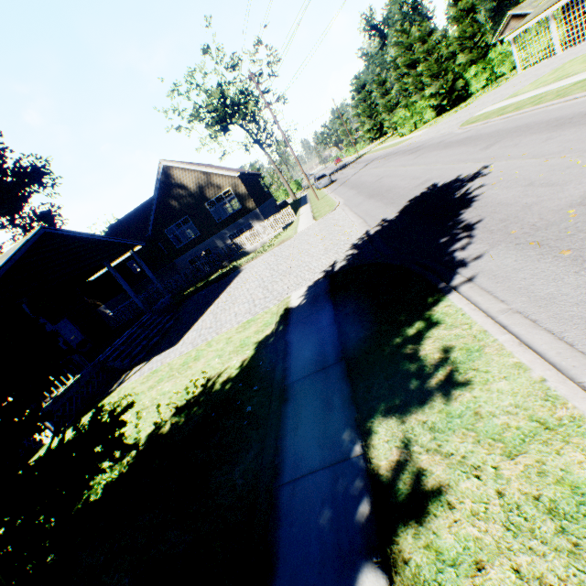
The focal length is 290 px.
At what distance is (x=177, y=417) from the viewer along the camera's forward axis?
6520mm

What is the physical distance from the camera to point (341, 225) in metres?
13.8

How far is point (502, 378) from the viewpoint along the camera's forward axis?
3.11 m

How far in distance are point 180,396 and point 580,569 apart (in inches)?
288

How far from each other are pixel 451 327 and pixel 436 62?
136 feet

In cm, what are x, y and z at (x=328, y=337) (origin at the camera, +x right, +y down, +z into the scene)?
(69, 87, 575)

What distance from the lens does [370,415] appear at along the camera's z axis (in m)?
3.62

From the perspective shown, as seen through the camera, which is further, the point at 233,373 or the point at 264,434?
the point at 233,373

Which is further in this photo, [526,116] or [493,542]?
[526,116]

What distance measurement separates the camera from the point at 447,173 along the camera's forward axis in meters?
11.7

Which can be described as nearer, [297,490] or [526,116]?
[297,490]

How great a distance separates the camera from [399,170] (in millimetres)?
18297

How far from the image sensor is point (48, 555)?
2506 millimetres

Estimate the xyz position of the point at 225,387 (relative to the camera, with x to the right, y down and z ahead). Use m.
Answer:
(-1.49, 2.10, 6.50)

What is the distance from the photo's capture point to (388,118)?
1855 inches

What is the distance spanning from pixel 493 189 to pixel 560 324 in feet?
19.1

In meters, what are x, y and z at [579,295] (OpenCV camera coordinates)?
(3.53, 0.03, 3.61)

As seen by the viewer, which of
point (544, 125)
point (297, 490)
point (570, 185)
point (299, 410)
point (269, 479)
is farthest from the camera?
point (544, 125)

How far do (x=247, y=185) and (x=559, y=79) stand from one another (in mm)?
22856

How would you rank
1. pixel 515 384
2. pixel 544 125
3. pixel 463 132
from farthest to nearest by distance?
pixel 463 132 → pixel 544 125 → pixel 515 384

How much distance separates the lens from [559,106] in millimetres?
11242

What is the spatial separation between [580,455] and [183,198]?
98.0 ft

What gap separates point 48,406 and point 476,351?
12.5 metres
